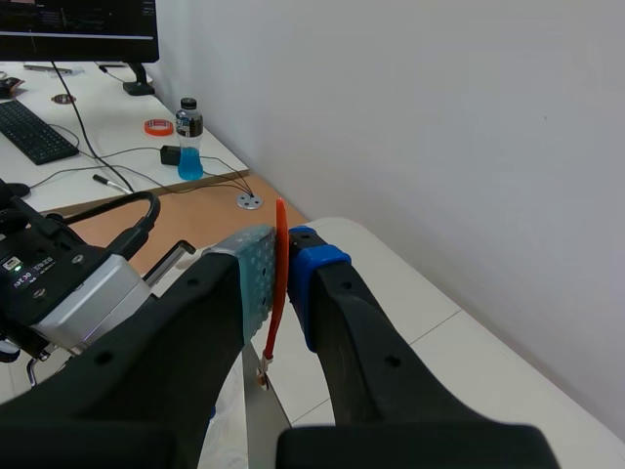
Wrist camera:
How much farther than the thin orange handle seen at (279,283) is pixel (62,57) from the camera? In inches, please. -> 41.3 in
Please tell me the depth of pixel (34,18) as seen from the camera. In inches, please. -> 42.8 in
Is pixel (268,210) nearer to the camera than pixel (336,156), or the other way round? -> Pixel (336,156)
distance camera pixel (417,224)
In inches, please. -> 30.4 in
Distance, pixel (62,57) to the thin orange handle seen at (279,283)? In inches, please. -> 56.0 in
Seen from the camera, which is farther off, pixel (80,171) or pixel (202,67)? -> Pixel (202,67)
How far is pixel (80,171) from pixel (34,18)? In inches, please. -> 19.1 in
